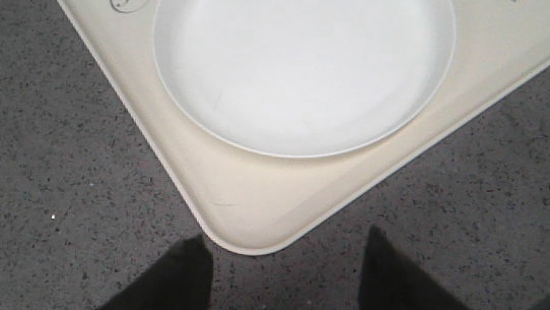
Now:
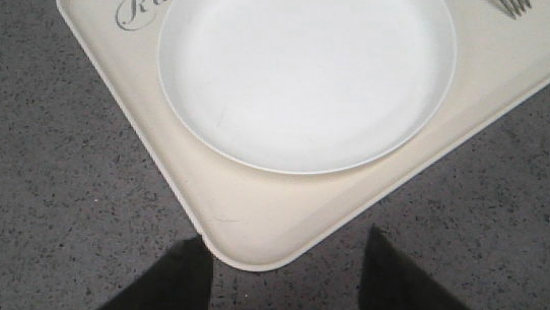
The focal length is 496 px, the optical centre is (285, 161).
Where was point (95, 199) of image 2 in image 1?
[91, 184]
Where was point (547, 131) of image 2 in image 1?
[546, 114]
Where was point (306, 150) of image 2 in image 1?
[304, 134]
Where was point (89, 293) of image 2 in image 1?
[86, 277]
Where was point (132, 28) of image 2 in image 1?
[126, 11]
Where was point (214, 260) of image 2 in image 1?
[211, 244]
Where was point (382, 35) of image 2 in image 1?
[380, 17]
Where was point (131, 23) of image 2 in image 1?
[125, 6]
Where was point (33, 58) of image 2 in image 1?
[27, 41]
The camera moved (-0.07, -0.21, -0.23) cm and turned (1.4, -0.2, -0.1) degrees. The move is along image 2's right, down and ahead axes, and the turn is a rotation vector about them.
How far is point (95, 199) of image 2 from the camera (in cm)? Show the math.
Same point in image 1: (91, 184)
Lens distortion: small
Without the rotation = (91, 184) rotated by (-1.4, 0.2, 0.1) degrees = (93, 196)
Parallax in y = 196 - 199 = -3 px, too small to triangulate
Depth by eye ~ 29.5 cm
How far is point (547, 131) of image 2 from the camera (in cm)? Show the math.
Same point in image 1: (546, 114)
Lens distortion: small
Without the rotation = (546, 114) rotated by (-1.4, 0.2, 0.1) degrees = (548, 127)
Parallax in y = 127 - 131 = -4 px, too small to triangulate
Depth by eye ~ 29.4 cm
